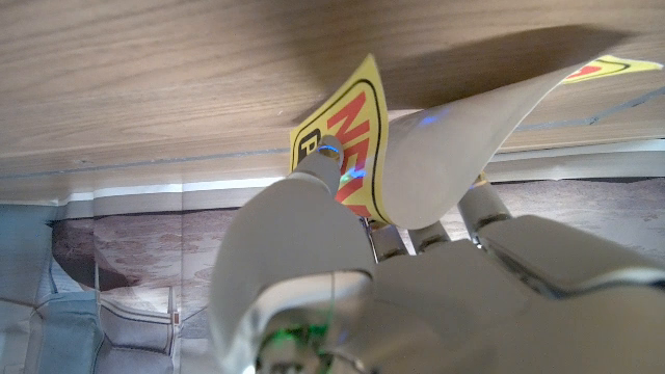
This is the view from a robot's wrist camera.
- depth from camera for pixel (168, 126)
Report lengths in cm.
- I'd estimate 20 cm.
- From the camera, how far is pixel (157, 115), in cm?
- Close to 18 cm.
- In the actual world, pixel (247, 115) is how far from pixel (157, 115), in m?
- Around 0.07 m, point to point.
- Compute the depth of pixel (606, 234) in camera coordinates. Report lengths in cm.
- Roughly 35 cm.
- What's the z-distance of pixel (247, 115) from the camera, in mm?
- The depth is 192 mm.
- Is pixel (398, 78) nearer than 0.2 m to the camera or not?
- Yes
